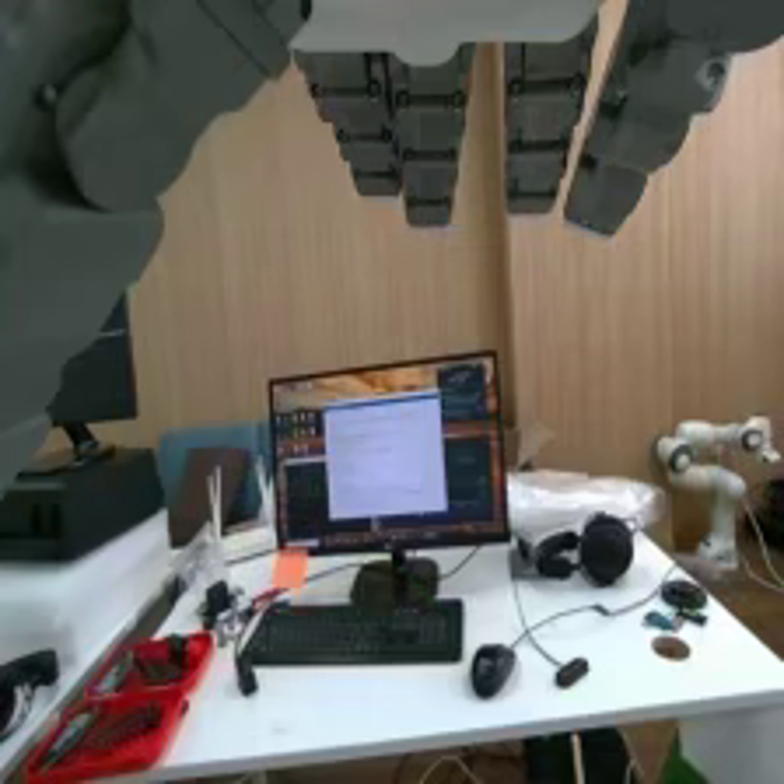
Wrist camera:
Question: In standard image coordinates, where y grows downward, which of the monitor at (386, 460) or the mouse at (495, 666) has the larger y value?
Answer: the mouse

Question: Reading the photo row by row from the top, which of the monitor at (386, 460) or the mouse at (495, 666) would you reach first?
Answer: the monitor

